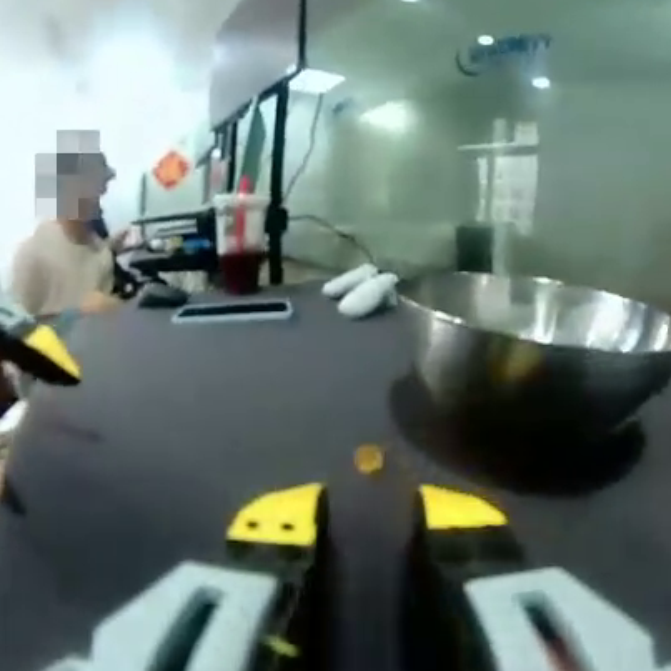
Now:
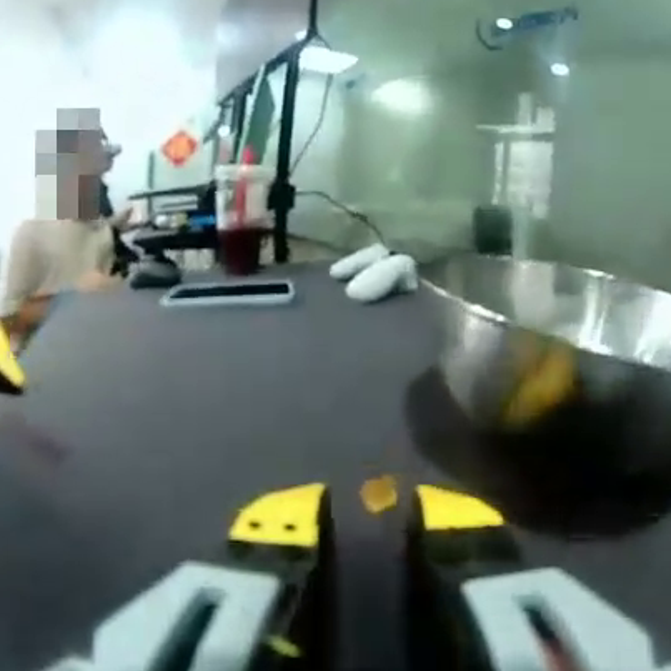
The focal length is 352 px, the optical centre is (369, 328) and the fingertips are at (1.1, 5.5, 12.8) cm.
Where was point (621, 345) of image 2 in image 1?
[573, 340]
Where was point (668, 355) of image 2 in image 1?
[612, 345]
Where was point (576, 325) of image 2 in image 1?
[530, 327]
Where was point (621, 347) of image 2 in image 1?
[573, 341]
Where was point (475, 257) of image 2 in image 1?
[450, 274]
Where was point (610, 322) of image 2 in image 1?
[561, 323]
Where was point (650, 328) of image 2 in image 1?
[596, 325]
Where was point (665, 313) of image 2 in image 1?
[609, 312]
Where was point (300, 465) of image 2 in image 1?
[298, 459]
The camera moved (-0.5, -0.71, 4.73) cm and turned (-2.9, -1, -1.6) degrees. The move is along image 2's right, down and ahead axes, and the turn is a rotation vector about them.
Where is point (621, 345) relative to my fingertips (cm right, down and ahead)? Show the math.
Match in image 1: (573, 340)
Lens distortion: too large to triangulate
Depth by eye ≈ 19.3 cm
Right of the camera ≈ 17.1 cm
Down from the camera ≈ 1.2 cm
Offset = (right, down, depth) − fingertips = (17.1, 1.2, 19.3) − (1.1, 5.5, 12.8) = (16.0, -4.3, 6.5) cm
Between the fingers? no
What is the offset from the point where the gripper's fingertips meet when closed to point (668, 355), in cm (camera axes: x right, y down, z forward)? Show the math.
Match in image 1: (612, 345)
Lens distortion: too large to triangulate
Depth by eye ≈ 16.5 cm
Right of the camera ≈ 19.3 cm
Down from the camera ≈ 1.7 cm
Offset = (right, down, depth) − fingertips = (19.3, 1.7, 16.5) − (1.1, 5.5, 12.8) = (18.2, -3.8, 3.7) cm
Between the fingers? no
